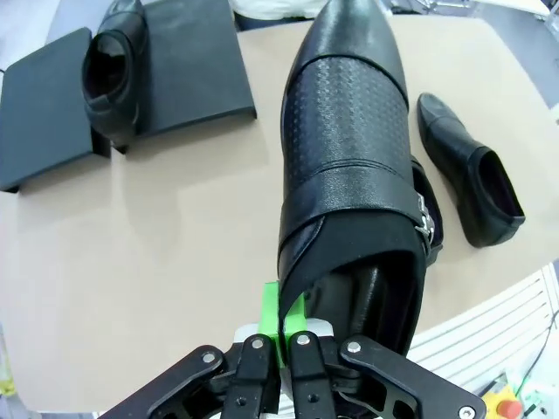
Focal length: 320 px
- How do the glossy black shoe near (349, 157) and pixel (84, 348) compare, which is closer to the camera?
- The glossy black shoe near (349, 157).
- Between the glossy black shoe near (349, 157) and the stand near (196, 78), how far is it in centimetres? Roughly is fine.
- Roughly 37 centimetres.
- Distance from camera: which is greater, pixel (552, 158) or pixel (36, 71)?
- Pixel (552, 158).
- How far apart are pixel (552, 158) and pixel (84, 348) in real space, point to point in centimetres? Roughly is fine.
- Roughly 92 centimetres.
- how far away is pixel (376, 142) from pixel (389, 39)
Report lengths in centimetres. Roughly is fine.
- Roughly 9 centimetres.
- 20 centimetres: is the stand near (196, 78) farther than that from the camera? Write 1 for yes and 0 for no.
- 1
